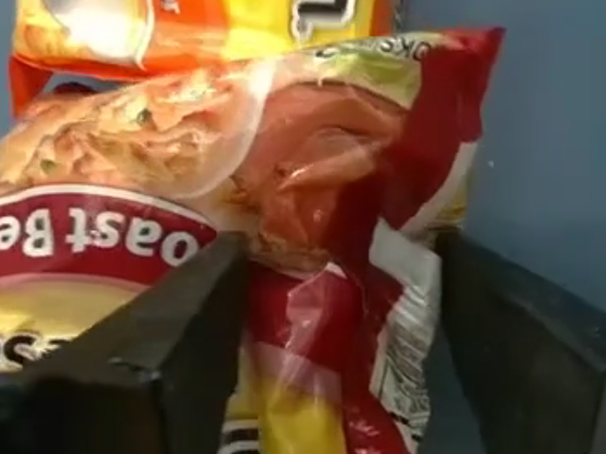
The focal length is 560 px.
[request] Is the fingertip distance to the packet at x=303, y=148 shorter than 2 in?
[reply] Yes
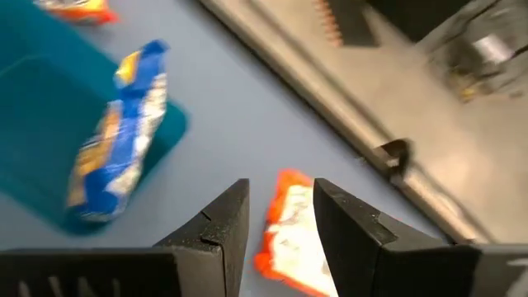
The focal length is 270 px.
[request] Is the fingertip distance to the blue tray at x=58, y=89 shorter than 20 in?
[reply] Yes
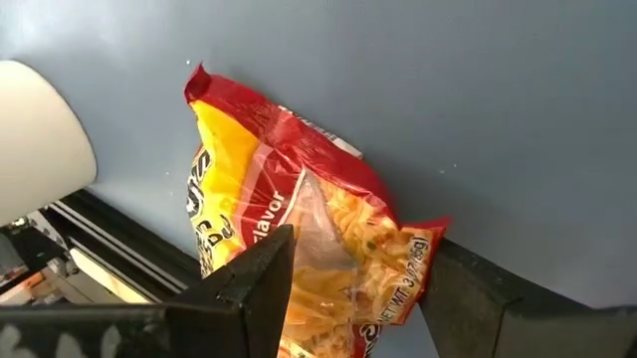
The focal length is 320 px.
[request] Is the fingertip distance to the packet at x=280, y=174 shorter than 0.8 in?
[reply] No
